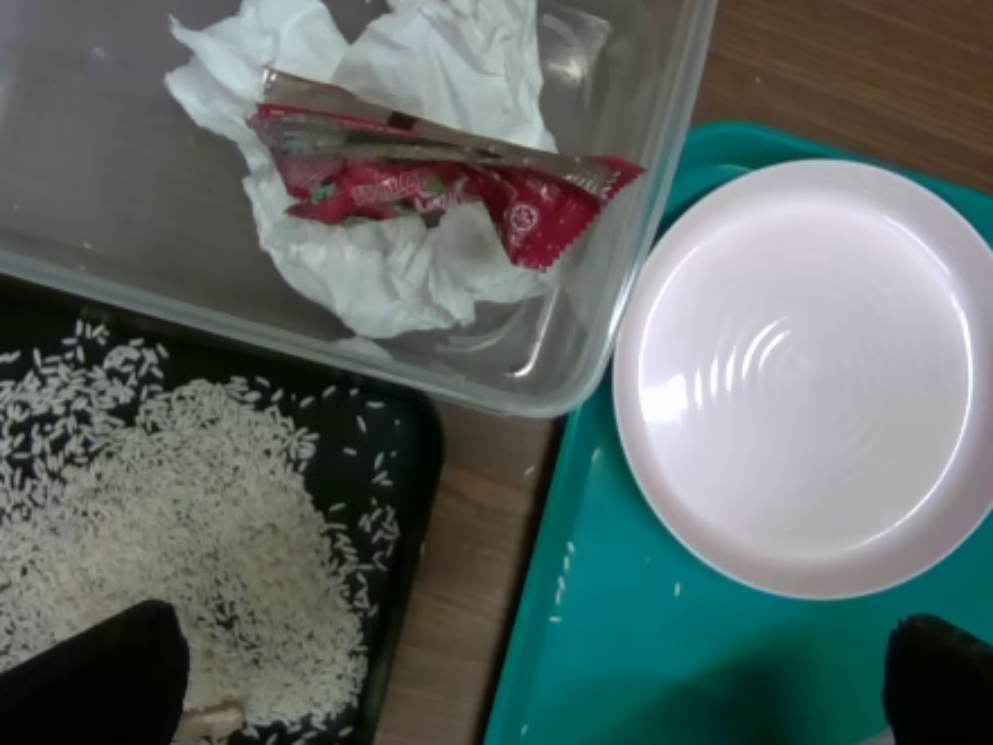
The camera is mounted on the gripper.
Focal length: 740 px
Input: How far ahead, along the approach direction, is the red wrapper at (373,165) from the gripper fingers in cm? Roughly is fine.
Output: 19 cm
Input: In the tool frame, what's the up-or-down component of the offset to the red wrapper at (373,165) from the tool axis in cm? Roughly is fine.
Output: Up by 3 cm
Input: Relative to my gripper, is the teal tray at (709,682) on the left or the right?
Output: Right
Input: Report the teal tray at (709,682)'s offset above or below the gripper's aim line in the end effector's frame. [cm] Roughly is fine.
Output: Down by 19 cm
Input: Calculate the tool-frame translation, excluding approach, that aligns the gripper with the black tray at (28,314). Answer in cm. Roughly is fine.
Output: Left by 21 cm; down by 3 cm
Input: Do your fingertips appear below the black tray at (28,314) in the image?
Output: Yes
